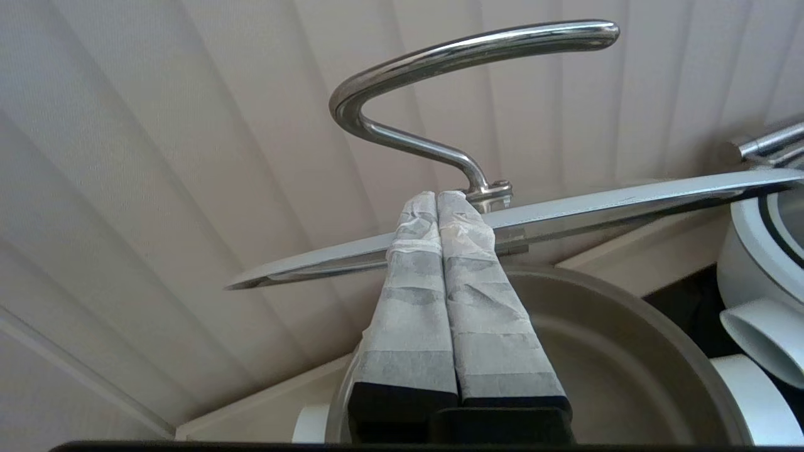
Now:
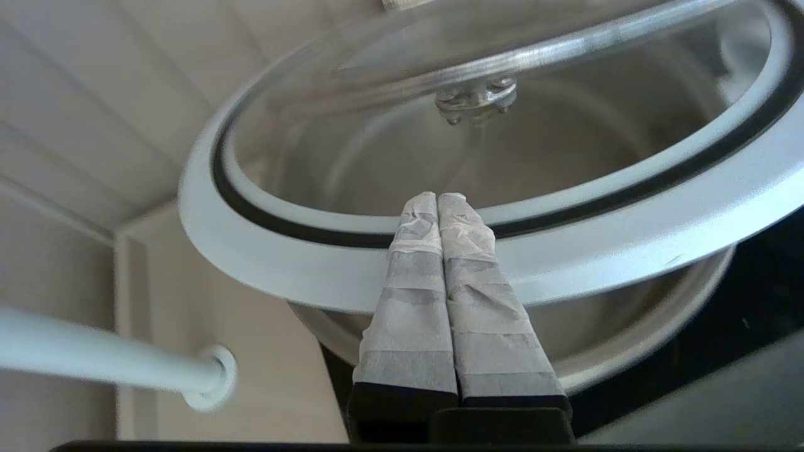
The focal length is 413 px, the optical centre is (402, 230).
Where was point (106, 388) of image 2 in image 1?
out of view
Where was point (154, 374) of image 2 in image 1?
out of view
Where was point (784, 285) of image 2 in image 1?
out of view
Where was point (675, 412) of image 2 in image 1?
out of view
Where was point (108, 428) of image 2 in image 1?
out of view
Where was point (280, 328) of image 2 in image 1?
out of view
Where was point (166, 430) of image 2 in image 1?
out of view
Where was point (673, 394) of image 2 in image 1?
out of view
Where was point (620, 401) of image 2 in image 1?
out of view
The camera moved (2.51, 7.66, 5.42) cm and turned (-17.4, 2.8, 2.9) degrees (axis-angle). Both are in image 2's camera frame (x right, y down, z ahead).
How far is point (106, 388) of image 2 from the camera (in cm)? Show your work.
In image 1: out of view, so can't triangulate
Estimated depth ~ 39.4 cm
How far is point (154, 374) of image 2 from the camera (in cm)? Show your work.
In image 1: out of view, so can't triangulate
Estimated depth ~ 31.3 cm
